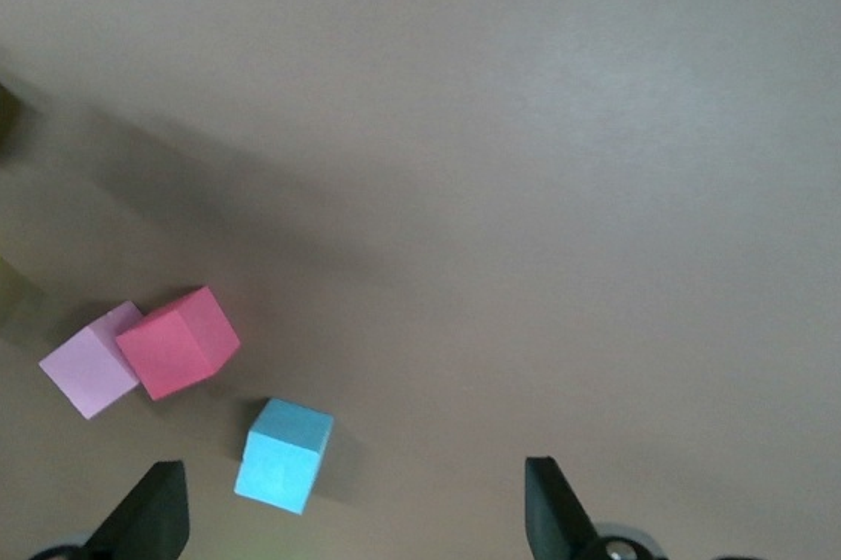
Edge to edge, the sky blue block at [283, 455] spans 6 centimetres.
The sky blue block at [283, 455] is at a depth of 46 centimetres.
